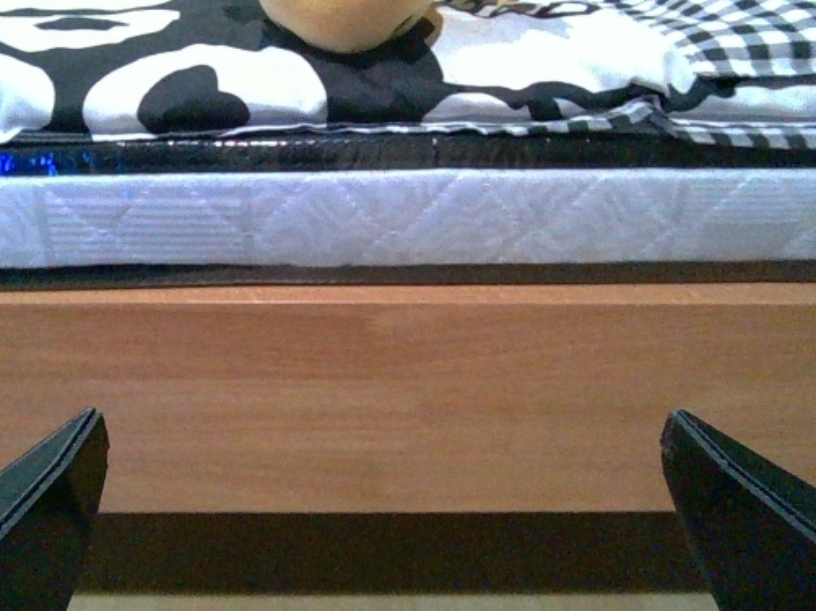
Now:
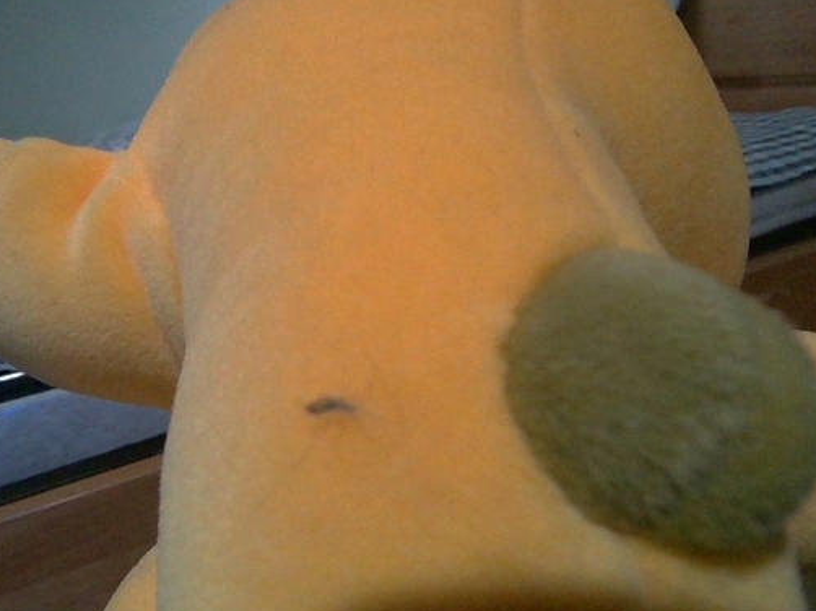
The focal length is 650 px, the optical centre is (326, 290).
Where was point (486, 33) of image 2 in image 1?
out of view
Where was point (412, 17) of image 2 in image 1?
out of view
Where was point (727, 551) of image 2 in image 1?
on the gripper
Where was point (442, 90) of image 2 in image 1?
out of view
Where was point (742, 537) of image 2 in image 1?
on the gripper
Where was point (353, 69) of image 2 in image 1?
out of view
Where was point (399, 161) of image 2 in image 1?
out of view
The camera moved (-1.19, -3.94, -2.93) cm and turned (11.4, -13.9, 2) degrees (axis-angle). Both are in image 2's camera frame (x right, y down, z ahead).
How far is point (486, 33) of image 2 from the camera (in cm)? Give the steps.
In image 1: out of view, so can't triangulate
Depth ≈ 8.2 cm
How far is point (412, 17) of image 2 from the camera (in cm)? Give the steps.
In image 1: out of view, so can't triangulate
Depth ≈ 8.4 cm
